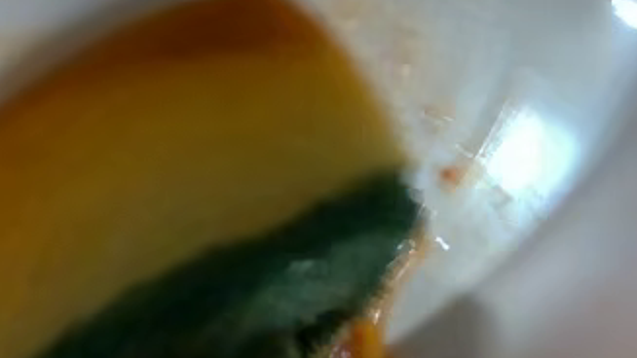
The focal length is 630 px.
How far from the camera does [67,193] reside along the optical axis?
0.068 m

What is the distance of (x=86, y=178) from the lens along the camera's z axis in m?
0.069

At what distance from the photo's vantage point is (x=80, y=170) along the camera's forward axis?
6.9cm

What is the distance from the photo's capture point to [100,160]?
0.069 m

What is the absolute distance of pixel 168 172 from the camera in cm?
7.0

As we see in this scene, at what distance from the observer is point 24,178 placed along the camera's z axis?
6.8 cm

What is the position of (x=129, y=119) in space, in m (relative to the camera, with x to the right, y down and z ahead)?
(-0.021, -0.007, 0.069)

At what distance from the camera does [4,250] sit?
0.224 ft

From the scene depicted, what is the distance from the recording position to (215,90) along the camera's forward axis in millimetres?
71

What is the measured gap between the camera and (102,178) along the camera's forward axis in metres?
0.069

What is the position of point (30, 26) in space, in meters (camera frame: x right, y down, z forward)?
(-0.029, -0.016, 0.062)
